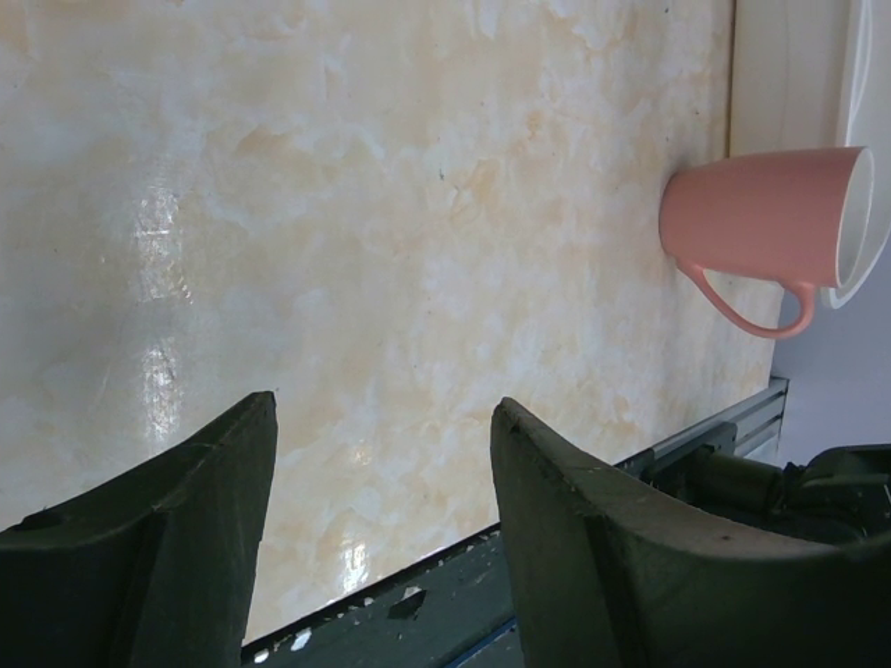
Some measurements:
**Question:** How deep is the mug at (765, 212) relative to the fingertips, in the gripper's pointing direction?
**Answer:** approximately 20.0 cm

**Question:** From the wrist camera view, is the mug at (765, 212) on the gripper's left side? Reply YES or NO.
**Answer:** NO

